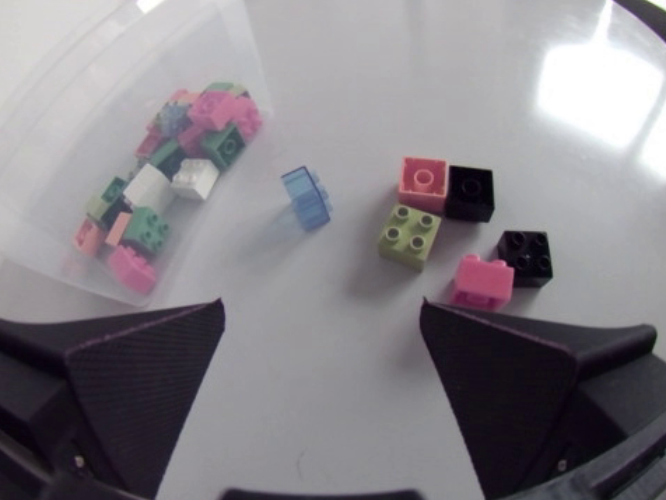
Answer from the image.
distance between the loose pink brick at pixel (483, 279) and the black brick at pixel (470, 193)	6.2 centimeters.
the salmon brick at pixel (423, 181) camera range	21.1 centimeters.
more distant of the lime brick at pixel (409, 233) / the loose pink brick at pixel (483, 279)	The lime brick.
